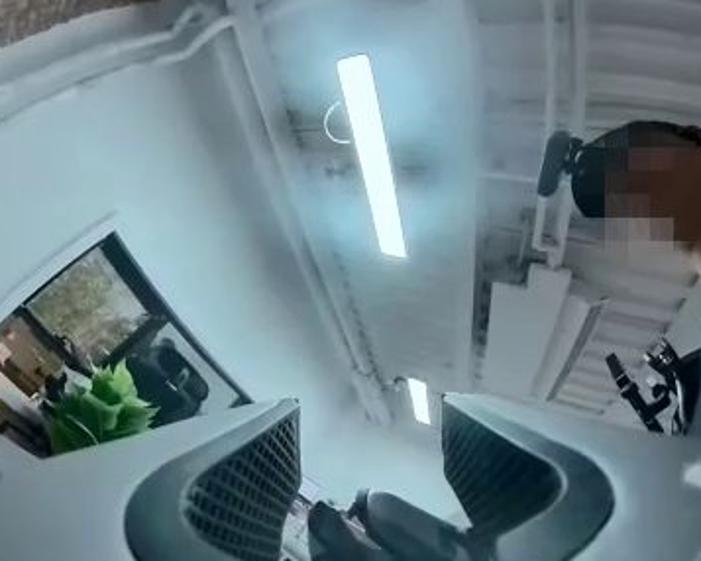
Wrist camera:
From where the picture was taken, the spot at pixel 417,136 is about 185 centimetres away.
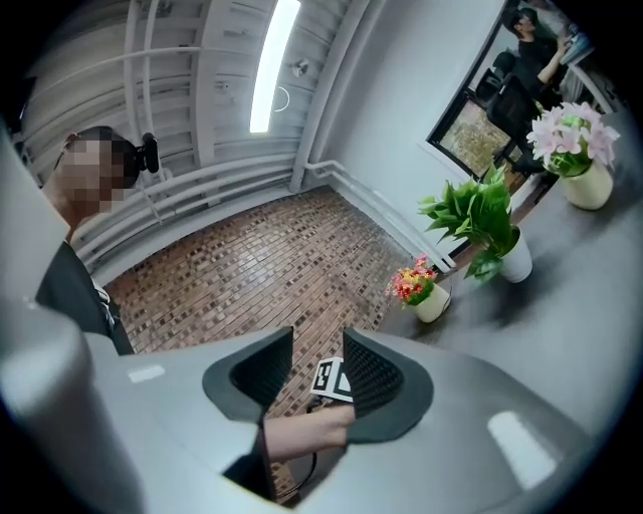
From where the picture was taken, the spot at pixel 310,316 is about 124 centimetres away.
